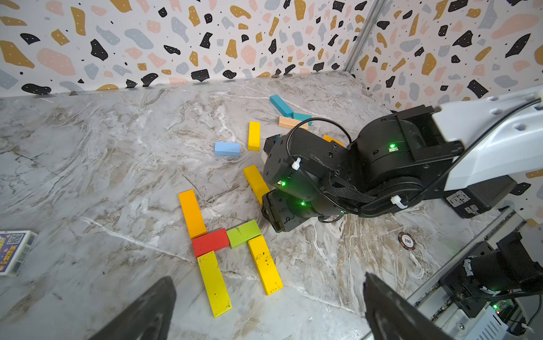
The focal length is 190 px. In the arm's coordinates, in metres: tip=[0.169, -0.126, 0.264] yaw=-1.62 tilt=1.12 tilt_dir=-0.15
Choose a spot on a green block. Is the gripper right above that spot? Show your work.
Green block: pixel (243, 233)
Spot straight below the gripper: (234, 314)
Offset right in the image ≈ 0.004 m
Offset up in the image ≈ 0.116 m
Image right, in the arm's axes = (cos(yaw), sin(yaw)) = (cos(-1.62), sin(-1.62)) = (-0.049, -0.999)
Image up, in the arm's axes = (-sin(yaw), cos(yaw)) = (0.999, -0.049)
Move = offset right · image right + offset up · image up = 0.004 · (-0.049, -0.999) + 0.116 · (0.999, -0.049) = (0.116, -0.010) m
Goal = tip + move = (0.169, -0.126) + (0.116, -0.010) = (0.285, -0.136) m
Length of the move = √(0.116² + (-0.010)²) = 0.116 m
Lined up (within 0.02 m)? 0.116 ≥ 0.02, so no
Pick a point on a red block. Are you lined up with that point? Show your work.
Red block: pixel (211, 242)
Spot straight below the gripper: (234, 314)
Offset right in the image ≈ -0.053 m
Offset up in the image ≈ 0.098 m
Image right, in the arm's axes = (cos(yaw), sin(yaw)) = (cos(-1.62), sin(-1.62)) = (-0.049, -0.999)
Image up, in the arm's axes = (-sin(yaw), cos(yaw)) = (0.999, -0.049)
Move = offset right · image right + offset up · image up = -0.053 · (-0.049, -0.999) + 0.098 · (0.999, -0.049) = (0.100, 0.048) m
Goal = tip + move = (0.169, -0.126) + (0.100, 0.048) = (0.269, -0.078) m
Length of the move = √(0.100² + 0.048²) = 0.111 m
Lined up (within 0.02 m)? 0.111 ≥ 0.02, so no
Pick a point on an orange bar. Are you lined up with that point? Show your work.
Orange bar: pixel (192, 212)
Spot straight below the gripper: (234, 314)
Offset right in the image ≈ -0.095 m
Offset up in the image ≈ 0.146 m
Image right, in the arm's axes = (cos(yaw), sin(yaw)) = (cos(-1.62), sin(-1.62)) = (-0.049, -0.999)
Image up, in the arm's axes = (-sin(yaw), cos(yaw)) = (0.999, -0.049)
Move = offset right · image right + offset up · image up = -0.095 · (-0.049, -0.999) + 0.146 · (0.999, -0.049) = (0.151, 0.088) m
Goal = tip + move = (0.169, -0.126) + (0.151, 0.088) = (0.320, -0.038) m
Length of the move = √(0.151² + 0.088²) = 0.175 m
Lined up (within 0.02 m)? 0.175 ≥ 0.02, so no
